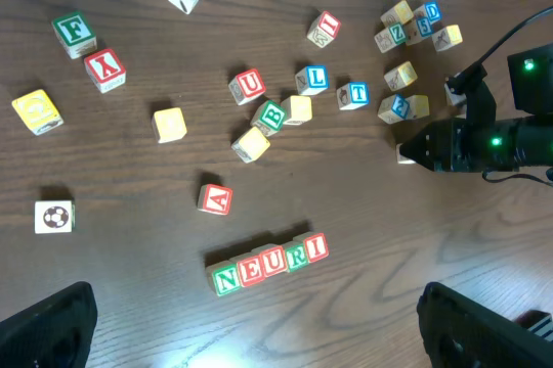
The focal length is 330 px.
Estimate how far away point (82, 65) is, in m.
0.364
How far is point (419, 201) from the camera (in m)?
0.533
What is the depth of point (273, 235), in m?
0.433
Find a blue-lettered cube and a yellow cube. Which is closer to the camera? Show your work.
Blue-lettered cube: pixel (311, 81), depth ≈ 43.5 cm
Yellow cube: pixel (168, 124), depth ≈ 36.4 cm
Compare the depths: 36.4 < 43.5
Answer: yellow cube
